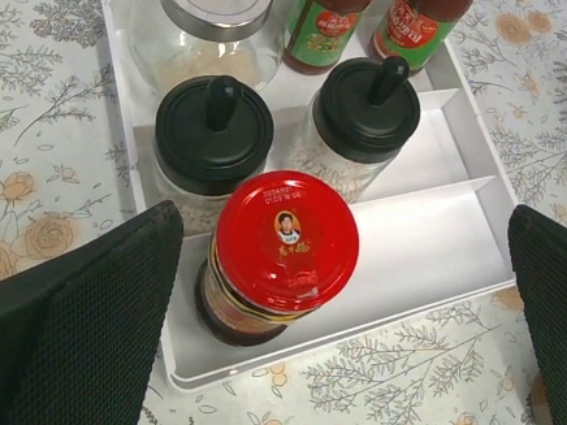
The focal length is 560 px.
If you want to line up with the white-lid jar seen at (x=200, y=33), is it a left or a right move?
Left for the white-lid jar seen at (x=200, y=33).
How far across, left or right, is the red-lidded jar seen at (x=277, y=268) from the jaws? (Unit: metres)
Approximately 0.031 m left.
Question for the scene: gripper goes 0.07 m ahead in its facing direction — is the red-lidded jar seen at (x=277, y=268) still beyond it?
no
Distance from the jaw tips to the white-lid jar seen at (x=200, y=33) along the approach axis? (Unit: metres)
Roughly 0.181 m ahead of the tips.
